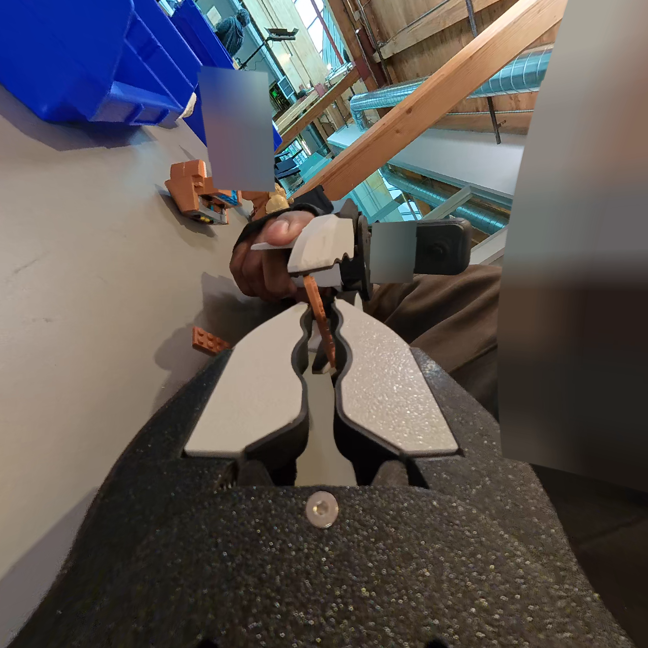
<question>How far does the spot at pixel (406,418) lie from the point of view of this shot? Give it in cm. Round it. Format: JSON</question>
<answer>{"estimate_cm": 7}</answer>
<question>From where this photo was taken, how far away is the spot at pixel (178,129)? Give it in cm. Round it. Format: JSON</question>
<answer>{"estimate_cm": 46}</answer>
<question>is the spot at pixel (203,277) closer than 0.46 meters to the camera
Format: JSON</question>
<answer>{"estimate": true}</answer>
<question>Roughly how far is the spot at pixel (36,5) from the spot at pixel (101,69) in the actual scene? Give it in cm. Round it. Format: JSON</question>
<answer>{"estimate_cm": 4}</answer>
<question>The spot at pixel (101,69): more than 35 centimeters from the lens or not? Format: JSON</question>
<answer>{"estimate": false}</answer>
